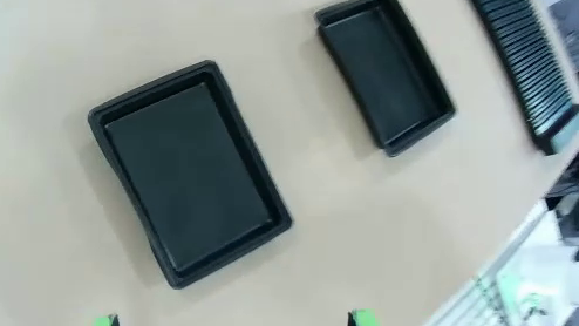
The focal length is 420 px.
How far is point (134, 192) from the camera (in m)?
0.392
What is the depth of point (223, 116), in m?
0.437
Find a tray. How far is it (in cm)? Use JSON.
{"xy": [176, 140], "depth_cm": 42.7}
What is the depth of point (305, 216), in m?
0.461
